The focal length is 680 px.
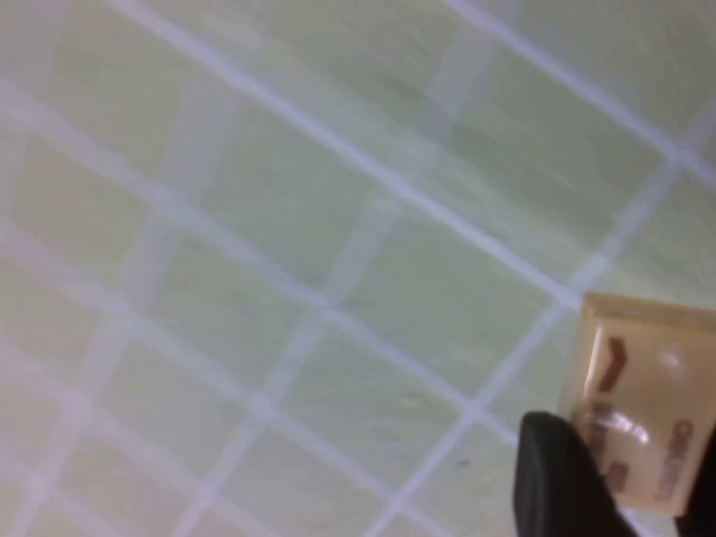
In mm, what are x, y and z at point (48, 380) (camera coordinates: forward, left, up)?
(217, 97, -31)

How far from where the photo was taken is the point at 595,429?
11.2 cm

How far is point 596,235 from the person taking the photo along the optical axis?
0.539ft

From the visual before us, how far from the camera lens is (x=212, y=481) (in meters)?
0.216

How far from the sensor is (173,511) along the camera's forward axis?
0.731ft

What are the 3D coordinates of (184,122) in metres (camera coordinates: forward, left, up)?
(0.178, 0.045, 0.042)

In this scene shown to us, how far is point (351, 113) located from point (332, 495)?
115mm

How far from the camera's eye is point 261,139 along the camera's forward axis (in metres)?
0.175

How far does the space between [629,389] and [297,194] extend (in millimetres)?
100

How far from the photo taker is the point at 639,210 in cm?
16.0

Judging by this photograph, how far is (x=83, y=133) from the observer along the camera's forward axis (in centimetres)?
18.6

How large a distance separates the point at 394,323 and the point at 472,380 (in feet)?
0.087

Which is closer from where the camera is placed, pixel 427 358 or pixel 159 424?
pixel 427 358

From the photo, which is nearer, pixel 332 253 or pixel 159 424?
pixel 332 253

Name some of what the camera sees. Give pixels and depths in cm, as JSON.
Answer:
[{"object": "tan eraser", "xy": [649, 392], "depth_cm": 10.8}]

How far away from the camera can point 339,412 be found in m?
0.199

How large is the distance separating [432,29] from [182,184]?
7.7cm

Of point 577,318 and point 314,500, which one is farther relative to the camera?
point 314,500
